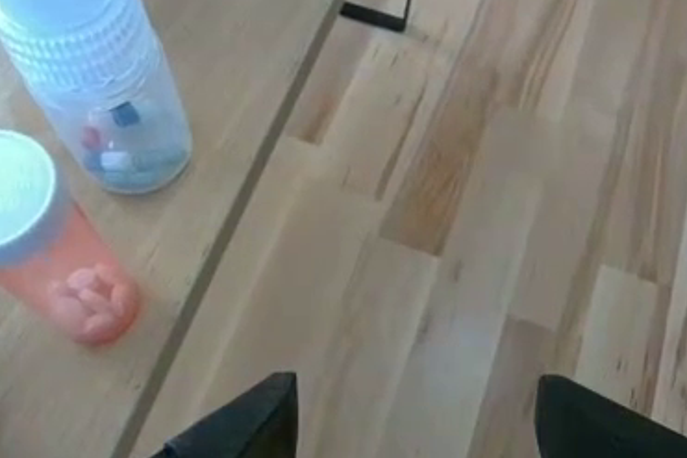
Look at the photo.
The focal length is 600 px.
In order to align with the white bottle seen at x=63, y=8, should the arm translate left or right? Answer in a sentence.

In the photo, the white bottle seen at x=63, y=8 is found to the left of the gripper.

Along the gripper's axis, how far is the white bottle seen at x=63, y=8 ahead of the jaws? No need to be exact. Answer in a sentence.

Counting only the direction the gripper points, the white bottle seen at x=63, y=8 is ahead of the jaw tips by 0.05 metres.

Which one, up or down in the camera frame, makes the tool point straight at the white bottle seen at x=63, y=8? Answer in a sentence.

To be aimed dead at the white bottle seen at x=63, y=8, I should move in my camera view up.

